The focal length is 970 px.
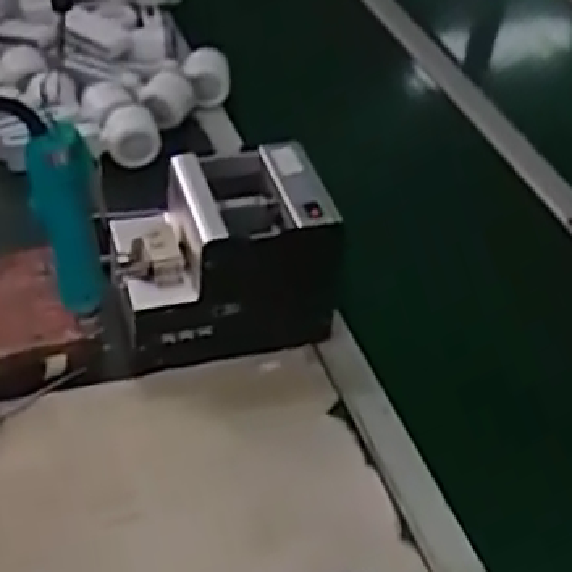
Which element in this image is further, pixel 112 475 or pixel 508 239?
pixel 508 239

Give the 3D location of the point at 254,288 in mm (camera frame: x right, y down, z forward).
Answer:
(-26, 2, 796)

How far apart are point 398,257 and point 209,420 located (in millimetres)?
411

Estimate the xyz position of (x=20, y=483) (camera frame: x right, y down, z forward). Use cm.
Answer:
(-20.4, 15.2, 74.0)

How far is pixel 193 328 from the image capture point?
31.87 inches

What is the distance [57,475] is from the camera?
0.754 m

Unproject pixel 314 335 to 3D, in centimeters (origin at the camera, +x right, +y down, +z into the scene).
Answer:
(2.4, 4.3, 86.0)

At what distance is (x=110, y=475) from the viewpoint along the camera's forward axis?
0.762m

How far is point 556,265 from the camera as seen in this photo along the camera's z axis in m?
1.126

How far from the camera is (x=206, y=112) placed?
1.071 m

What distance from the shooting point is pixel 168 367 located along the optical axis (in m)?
0.834

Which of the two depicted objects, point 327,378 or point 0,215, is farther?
point 0,215

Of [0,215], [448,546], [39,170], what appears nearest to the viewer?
[39,170]

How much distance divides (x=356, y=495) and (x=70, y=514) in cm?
21.8

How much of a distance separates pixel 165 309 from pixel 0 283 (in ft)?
0.495

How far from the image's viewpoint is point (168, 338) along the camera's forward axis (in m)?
0.806

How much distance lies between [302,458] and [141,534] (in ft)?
0.467

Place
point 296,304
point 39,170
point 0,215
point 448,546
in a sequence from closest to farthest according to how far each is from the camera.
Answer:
point 39,170 → point 448,546 → point 296,304 → point 0,215

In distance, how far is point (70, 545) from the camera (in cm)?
71.4

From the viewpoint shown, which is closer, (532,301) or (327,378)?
(327,378)

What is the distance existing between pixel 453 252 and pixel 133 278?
461mm

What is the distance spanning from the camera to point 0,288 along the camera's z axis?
81.3 cm

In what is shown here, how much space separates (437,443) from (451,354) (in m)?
0.112
